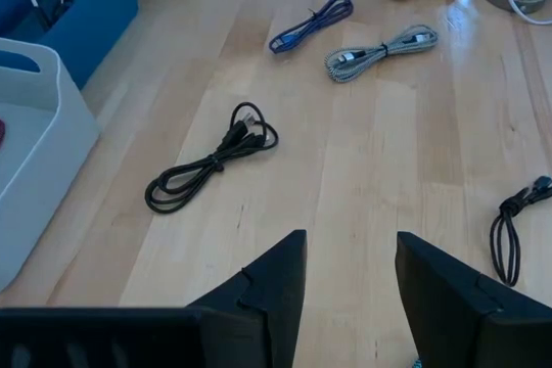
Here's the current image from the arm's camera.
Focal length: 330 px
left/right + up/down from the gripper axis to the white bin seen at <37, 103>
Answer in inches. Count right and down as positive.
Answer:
-11, -1
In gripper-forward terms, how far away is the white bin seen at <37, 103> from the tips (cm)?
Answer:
23
